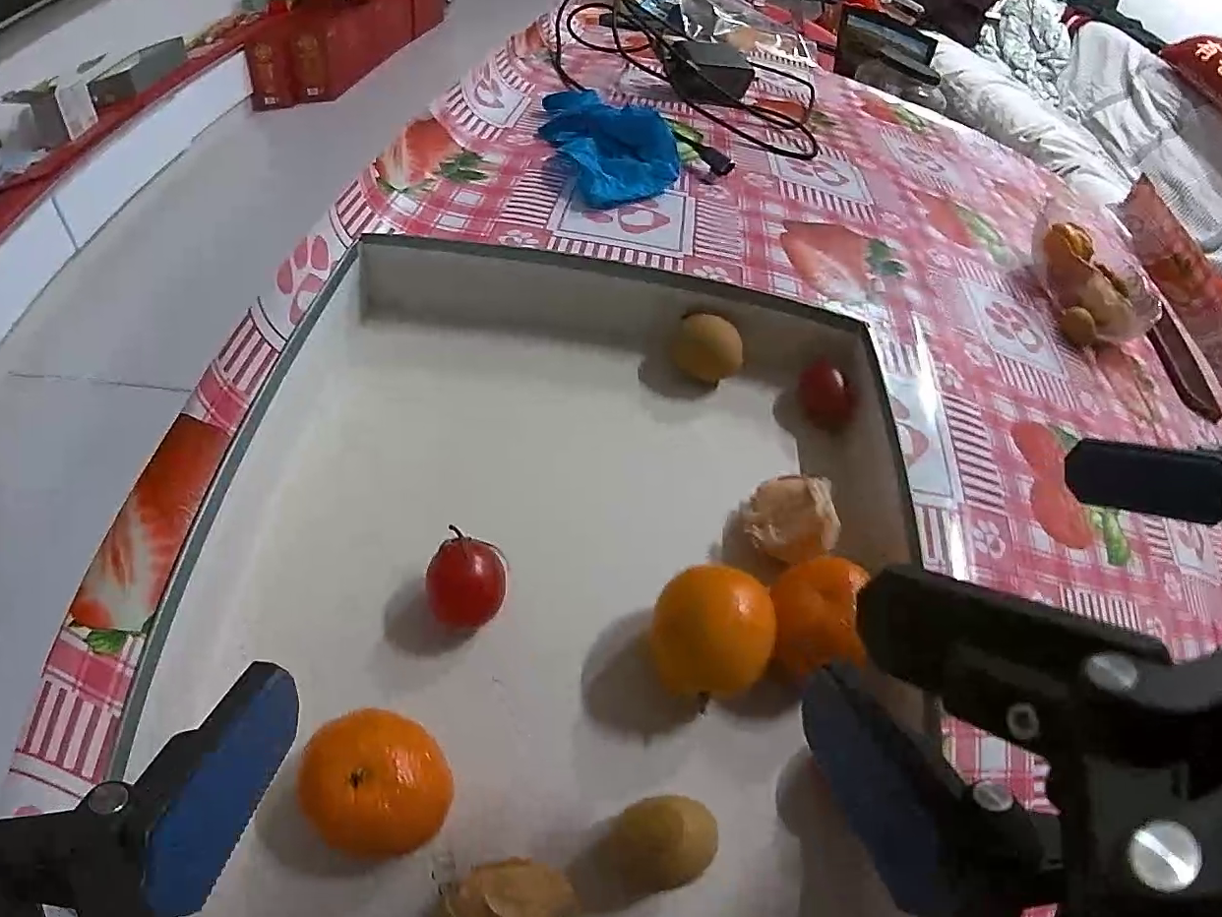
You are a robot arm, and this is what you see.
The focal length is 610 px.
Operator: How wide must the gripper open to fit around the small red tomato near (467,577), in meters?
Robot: I'd estimate 0.022 m.
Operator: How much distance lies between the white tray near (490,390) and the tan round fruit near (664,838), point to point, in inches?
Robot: 6.4 in or so.
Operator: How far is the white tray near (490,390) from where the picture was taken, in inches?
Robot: Roughly 8.8 in.
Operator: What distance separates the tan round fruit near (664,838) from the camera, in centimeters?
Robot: It's roughly 12.2 cm from the lens.
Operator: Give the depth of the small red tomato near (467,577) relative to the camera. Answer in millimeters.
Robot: 158 mm or so.
